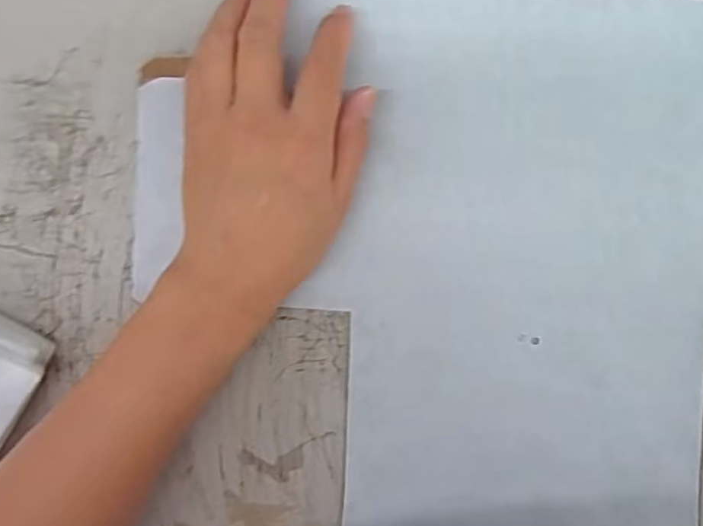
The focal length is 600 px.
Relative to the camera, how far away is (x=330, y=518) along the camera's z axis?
13.57 inches

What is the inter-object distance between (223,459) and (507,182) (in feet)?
0.697

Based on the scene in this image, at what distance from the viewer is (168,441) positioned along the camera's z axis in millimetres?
295

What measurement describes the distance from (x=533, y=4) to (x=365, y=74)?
0.320 feet

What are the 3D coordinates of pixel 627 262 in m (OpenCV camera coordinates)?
(0.156, 0.000, 0.319)

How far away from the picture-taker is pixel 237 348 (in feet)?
0.944

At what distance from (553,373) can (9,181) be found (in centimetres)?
29.8

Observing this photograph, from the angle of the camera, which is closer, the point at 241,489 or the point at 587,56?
the point at 587,56

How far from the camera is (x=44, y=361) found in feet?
1.073

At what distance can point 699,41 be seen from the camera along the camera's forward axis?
29.7 cm

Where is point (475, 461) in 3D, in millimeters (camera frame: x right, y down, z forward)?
(70, 108, 332)

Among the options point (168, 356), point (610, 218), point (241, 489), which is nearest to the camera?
point (168, 356)

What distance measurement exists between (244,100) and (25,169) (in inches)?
4.93

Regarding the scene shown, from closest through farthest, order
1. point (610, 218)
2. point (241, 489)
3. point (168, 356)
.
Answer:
point (168, 356) → point (610, 218) → point (241, 489)

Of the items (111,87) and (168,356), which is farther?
(111,87)

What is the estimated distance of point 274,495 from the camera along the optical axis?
34.5 cm

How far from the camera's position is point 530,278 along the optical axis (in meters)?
0.325

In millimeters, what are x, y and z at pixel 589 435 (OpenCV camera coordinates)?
(135, 97, 331)

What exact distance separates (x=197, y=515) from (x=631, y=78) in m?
0.333

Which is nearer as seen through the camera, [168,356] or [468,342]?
[168,356]

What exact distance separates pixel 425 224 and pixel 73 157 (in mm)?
180

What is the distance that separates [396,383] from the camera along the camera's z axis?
0.328 m

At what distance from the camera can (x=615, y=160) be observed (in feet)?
1.017
